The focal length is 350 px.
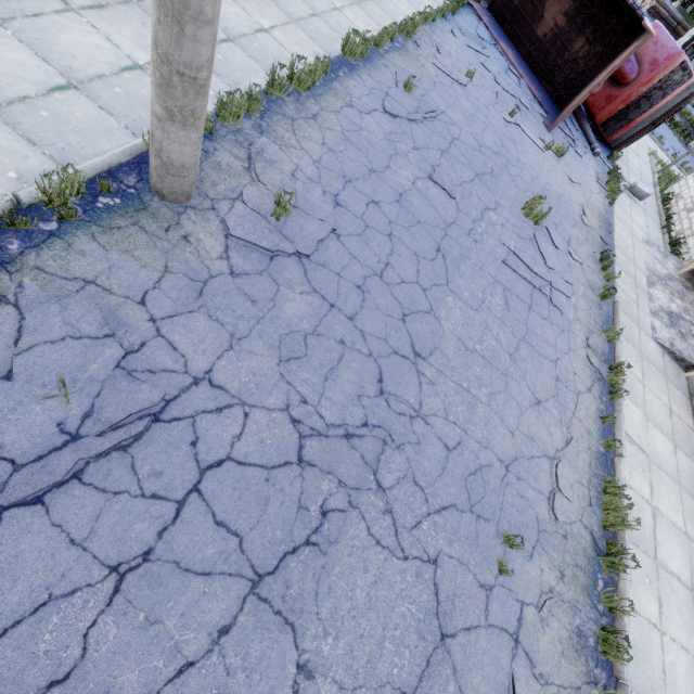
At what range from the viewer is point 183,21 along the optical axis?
2635mm

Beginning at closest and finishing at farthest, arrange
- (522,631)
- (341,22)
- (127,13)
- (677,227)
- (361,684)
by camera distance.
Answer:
(361,684)
(522,631)
(127,13)
(341,22)
(677,227)

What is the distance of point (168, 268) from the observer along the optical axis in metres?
3.84

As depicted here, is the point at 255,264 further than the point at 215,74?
No

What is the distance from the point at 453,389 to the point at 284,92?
18.9ft

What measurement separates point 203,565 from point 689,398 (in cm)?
1188

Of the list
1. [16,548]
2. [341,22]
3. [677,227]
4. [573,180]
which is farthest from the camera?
[677,227]

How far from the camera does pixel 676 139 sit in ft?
85.7

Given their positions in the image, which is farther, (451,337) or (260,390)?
(451,337)

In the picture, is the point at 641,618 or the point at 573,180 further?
the point at 573,180

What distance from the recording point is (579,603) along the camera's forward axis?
4.75 metres

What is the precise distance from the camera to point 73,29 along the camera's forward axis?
446 centimetres

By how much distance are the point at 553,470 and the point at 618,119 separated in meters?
16.1

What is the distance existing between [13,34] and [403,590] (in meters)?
7.70

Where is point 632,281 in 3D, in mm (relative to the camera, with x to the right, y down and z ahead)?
(8582, -1970, 10422)

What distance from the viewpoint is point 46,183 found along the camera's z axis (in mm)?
3438

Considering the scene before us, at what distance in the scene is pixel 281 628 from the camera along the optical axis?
307cm

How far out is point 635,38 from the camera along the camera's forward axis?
11.2m

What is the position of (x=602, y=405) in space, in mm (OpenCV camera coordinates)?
(5129, 1165, 6969)

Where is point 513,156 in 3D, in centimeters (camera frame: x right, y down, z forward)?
(469, -536, 977)

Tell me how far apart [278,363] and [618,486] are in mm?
5975

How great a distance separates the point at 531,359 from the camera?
643 centimetres

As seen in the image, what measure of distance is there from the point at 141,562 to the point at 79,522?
58 cm
